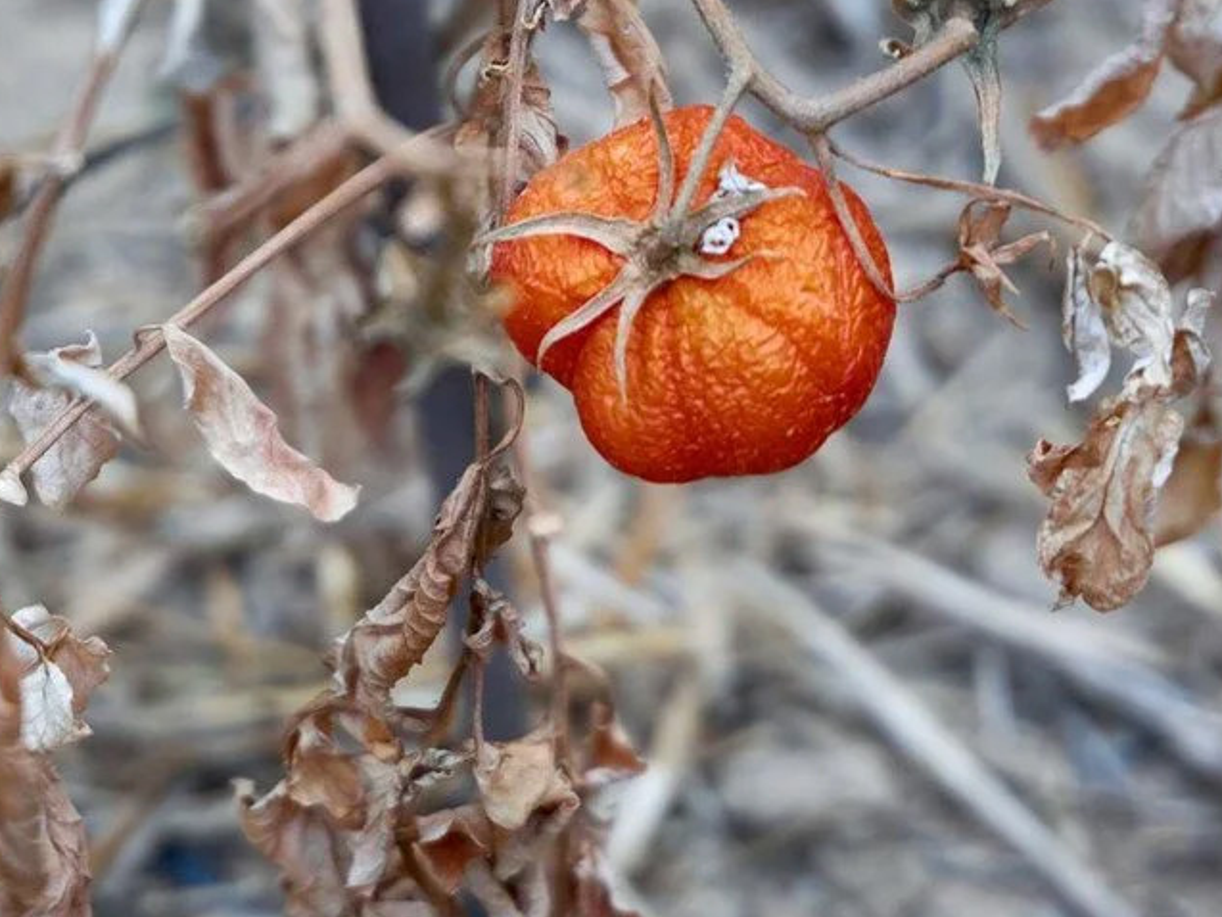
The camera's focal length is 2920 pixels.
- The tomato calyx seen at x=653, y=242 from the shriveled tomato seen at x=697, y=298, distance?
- 11mm.
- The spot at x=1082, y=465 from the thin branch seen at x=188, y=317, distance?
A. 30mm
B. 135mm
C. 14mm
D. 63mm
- B
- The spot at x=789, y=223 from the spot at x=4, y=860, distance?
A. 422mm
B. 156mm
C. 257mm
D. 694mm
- B
